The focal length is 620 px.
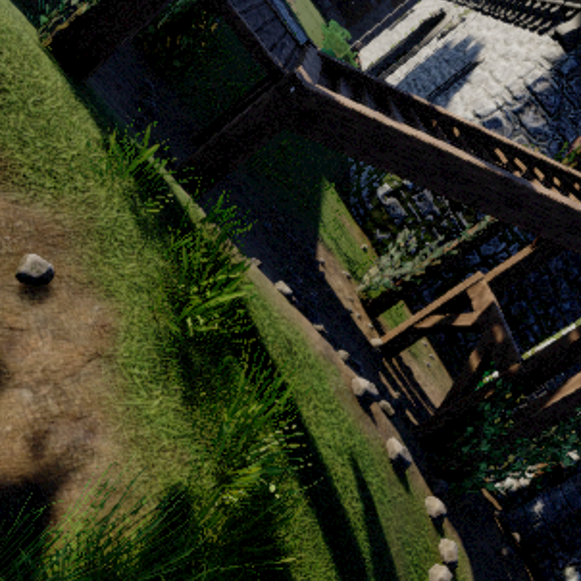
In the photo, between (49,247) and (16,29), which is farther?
(16,29)

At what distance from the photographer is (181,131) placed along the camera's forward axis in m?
10.5

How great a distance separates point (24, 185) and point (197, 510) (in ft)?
7.91

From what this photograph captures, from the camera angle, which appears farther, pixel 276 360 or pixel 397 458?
pixel 397 458

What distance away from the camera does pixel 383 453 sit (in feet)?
19.9

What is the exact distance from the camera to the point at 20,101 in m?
4.84

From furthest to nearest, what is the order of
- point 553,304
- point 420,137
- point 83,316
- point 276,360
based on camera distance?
point 553,304, point 420,137, point 276,360, point 83,316

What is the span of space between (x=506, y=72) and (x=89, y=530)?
1764 centimetres

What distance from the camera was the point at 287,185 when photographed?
14288mm

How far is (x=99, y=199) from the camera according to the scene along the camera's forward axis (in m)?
4.87

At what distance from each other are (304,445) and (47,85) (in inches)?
128

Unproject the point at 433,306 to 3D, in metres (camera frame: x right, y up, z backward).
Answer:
(2.82, -0.33, -11.68)

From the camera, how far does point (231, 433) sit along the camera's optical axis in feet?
13.7

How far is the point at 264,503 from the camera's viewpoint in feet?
12.6

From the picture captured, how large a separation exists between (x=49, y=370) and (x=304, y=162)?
13673 millimetres

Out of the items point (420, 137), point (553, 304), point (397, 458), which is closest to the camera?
point (397, 458)

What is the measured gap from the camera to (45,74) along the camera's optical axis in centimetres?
523

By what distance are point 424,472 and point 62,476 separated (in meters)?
4.77

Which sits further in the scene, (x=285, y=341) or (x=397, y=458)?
(x=397, y=458)

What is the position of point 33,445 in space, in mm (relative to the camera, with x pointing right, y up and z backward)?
(-1319, -846, -3561)

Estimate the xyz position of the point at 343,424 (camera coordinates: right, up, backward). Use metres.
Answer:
(0.50, -1.22, -5.50)

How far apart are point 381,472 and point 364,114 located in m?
3.92

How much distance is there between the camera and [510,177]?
7188 millimetres
